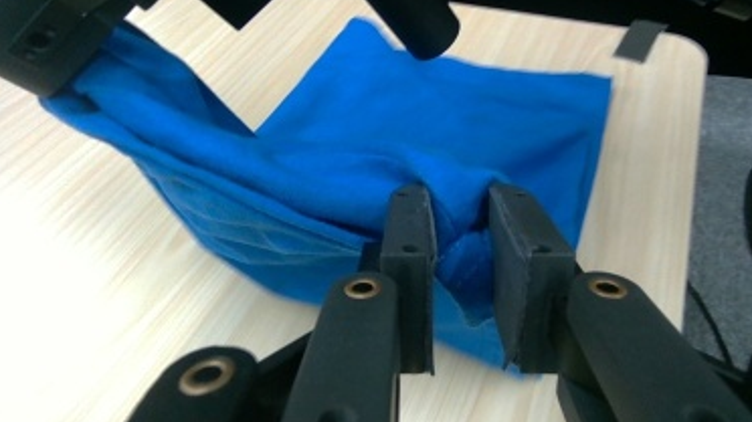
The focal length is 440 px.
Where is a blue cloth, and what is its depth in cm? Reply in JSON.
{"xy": [391, 122], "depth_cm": 28.2}
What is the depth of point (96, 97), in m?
0.12
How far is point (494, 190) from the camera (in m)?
0.10
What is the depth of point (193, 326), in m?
0.21
